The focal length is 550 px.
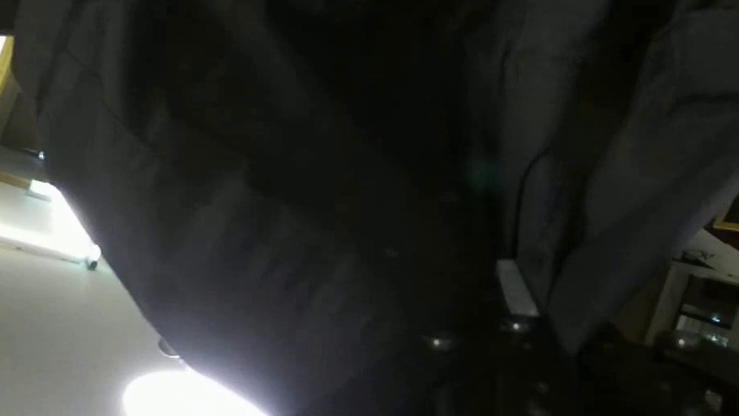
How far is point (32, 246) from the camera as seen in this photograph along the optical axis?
5.094 metres

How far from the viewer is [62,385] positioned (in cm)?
269.6

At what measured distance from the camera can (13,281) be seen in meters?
4.051

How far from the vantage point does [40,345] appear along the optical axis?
3.103 metres

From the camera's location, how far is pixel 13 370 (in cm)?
268.5
